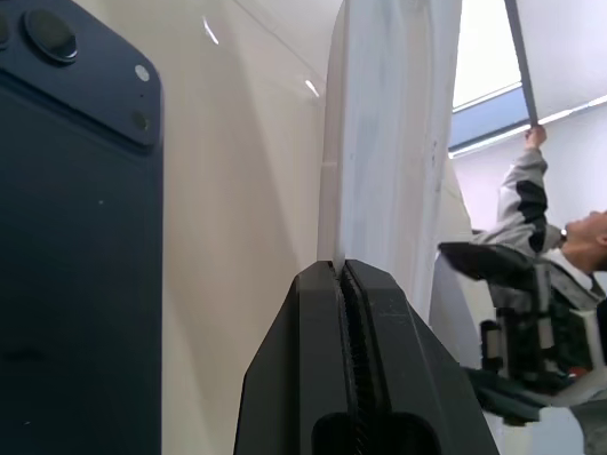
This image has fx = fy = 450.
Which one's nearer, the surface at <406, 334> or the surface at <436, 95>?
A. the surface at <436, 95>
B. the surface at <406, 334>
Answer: B.
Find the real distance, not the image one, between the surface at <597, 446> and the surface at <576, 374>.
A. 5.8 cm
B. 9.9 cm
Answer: B.
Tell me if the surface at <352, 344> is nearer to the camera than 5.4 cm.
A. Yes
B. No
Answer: B.
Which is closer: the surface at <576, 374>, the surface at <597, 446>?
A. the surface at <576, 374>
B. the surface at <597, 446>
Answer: A.
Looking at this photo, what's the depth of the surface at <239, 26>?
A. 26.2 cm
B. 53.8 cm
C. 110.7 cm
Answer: A.
